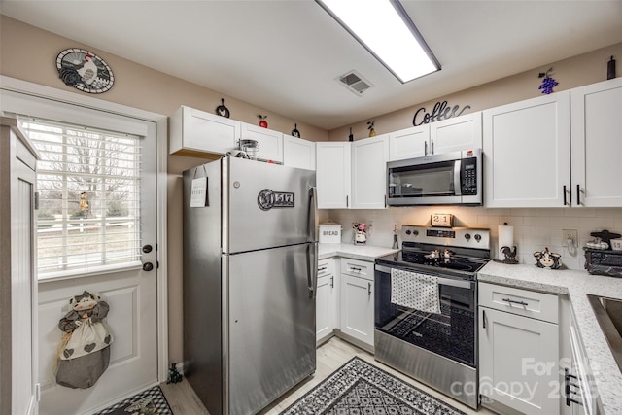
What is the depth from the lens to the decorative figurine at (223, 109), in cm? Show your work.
Edge pixels: (220, 99), (229, 117)
Physical size across the line of sight ≈ 19.8 cm
Size in pixels = √((229 - 220)² + (117 - 99)²) = 20 px
Focal length ≈ 250 px
Distance = focal length · physical size / size in pixels = 250 · 19.8 / 20 = 247.5 cm
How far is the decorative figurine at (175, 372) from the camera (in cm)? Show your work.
Edge pixels: (175, 363), (175, 383)
Physical size across the line of sight ≈ 16.4 cm
Size in pixels = 383 - 363 = 20 px
Distance = focal length · physical size / size in pixels = 250 · 16.4 / 20 = 205.0 cm
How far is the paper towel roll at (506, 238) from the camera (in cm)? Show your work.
Edge pixels: (505, 224), (506, 246)
Physical size across the line of sight ≈ 18.1 cm
Size in pixels = √((506 - 505)² + (246 - 224)²) = 22 px
Distance = focal length · physical size / size in pixels = 250 · 18.1 / 22 = 205.7 cm
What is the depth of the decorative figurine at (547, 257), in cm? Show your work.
Edge pixels: (533, 256), (560, 256)
Physical size across the line of sight ≈ 20.5 cm
Size in pixels = 560 - 533 = 27 px
Distance = focal length · physical size / size in pixels = 250 · 20.5 / 27 = 189.8 cm
